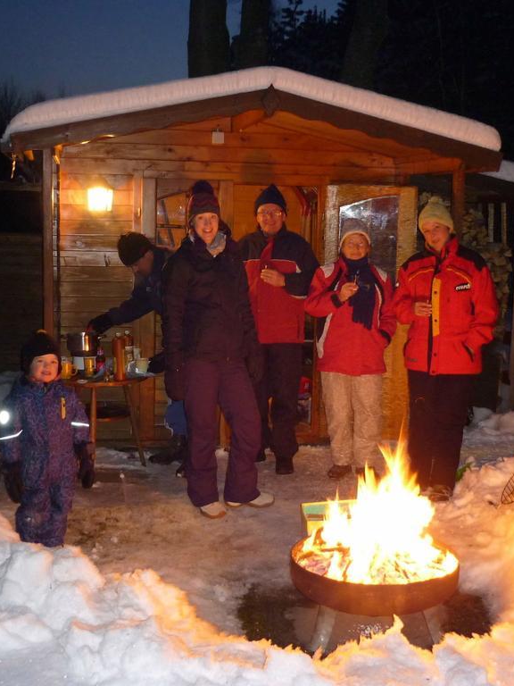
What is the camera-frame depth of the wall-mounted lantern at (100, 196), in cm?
719.9
